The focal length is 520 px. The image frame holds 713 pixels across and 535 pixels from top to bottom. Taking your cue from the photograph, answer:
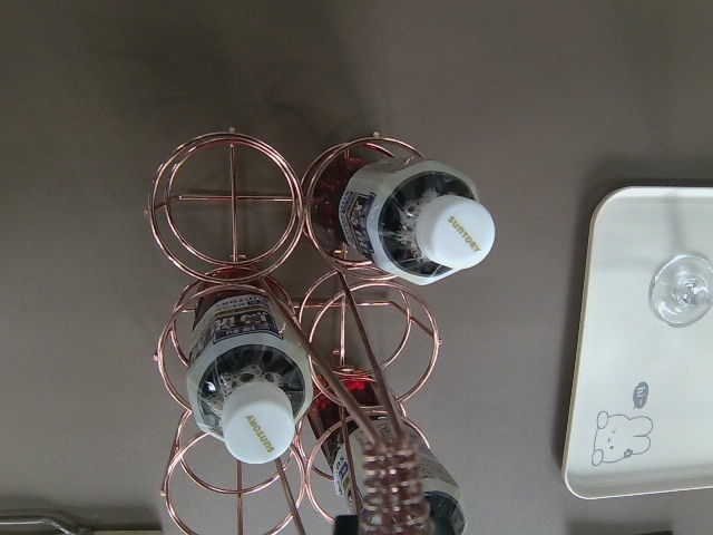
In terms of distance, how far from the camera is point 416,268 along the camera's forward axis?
0.25 meters

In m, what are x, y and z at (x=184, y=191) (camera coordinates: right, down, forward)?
(-0.134, -0.062, 0.402)

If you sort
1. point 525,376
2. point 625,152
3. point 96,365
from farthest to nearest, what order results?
1. point 525,376
2. point 625,152
3. point 96,365

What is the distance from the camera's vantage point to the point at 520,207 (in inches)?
17.54

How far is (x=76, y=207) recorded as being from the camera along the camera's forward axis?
0.39 meters

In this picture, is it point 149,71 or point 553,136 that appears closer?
point 149,71

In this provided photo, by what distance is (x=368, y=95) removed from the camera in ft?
1.33

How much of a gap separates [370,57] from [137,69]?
0.17 m

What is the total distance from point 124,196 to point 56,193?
0.160 feet

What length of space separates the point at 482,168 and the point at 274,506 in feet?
1.16

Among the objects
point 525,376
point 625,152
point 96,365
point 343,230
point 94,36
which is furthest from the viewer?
point 525,376

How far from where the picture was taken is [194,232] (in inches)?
16.14

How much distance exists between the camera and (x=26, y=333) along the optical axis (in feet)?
1.34

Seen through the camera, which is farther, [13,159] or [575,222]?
[575,222]

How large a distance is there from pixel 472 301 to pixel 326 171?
17.4 centimetres

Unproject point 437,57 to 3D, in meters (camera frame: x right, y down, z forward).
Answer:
(0.063, -0.168, 0.408)

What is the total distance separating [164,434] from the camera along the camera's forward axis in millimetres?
442

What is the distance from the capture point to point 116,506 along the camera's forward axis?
17.72 inches

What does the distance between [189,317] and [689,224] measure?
0.45 m

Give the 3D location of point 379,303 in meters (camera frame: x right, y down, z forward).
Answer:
(0.019, 0.028, 0.444)

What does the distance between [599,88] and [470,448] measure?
33.9cm

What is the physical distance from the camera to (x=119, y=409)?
0.43m

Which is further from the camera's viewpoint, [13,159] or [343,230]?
[13,159]
